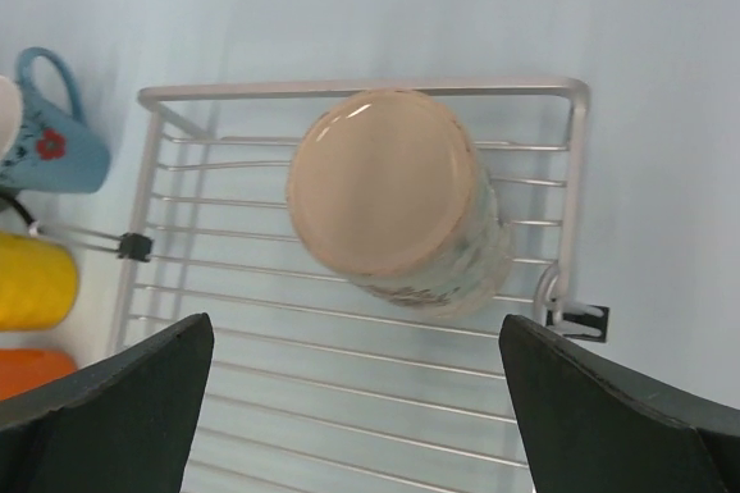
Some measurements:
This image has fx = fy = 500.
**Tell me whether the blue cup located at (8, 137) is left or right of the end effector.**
left

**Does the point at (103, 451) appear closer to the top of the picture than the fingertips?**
nope

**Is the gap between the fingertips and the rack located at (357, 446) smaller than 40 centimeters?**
yep

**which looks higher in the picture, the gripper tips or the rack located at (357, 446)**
the gripper tips

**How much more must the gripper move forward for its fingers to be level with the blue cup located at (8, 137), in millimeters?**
237

